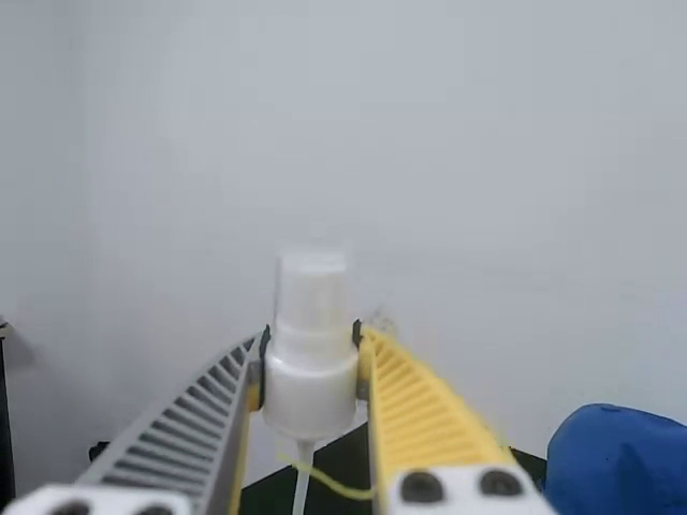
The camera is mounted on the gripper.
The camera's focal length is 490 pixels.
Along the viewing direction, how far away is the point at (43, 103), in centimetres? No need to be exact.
137cm

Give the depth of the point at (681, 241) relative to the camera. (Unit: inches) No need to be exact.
23in

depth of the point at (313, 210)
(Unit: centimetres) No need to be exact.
90cm

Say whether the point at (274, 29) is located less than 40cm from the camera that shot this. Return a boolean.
False

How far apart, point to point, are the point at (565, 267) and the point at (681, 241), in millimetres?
134mm

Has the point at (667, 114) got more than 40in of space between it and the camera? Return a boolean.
False

